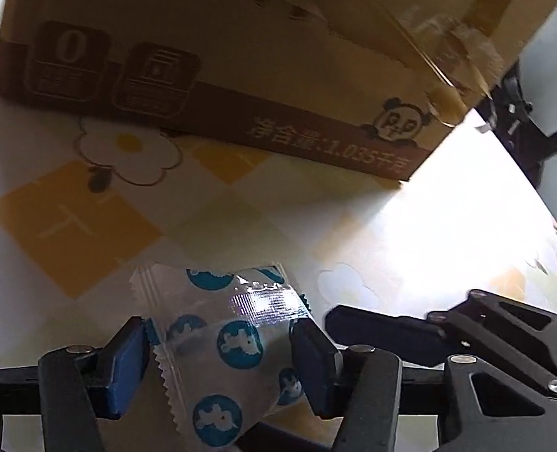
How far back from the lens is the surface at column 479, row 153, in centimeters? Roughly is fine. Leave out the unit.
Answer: 50
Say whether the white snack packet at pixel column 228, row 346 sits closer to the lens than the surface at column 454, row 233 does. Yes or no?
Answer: Yes
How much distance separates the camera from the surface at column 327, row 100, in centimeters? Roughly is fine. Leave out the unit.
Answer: 25
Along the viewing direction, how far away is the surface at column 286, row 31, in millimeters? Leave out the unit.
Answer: 208
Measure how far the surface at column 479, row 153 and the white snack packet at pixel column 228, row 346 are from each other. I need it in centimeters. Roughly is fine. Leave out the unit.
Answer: 46
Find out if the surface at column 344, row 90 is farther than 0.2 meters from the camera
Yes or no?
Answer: Yes
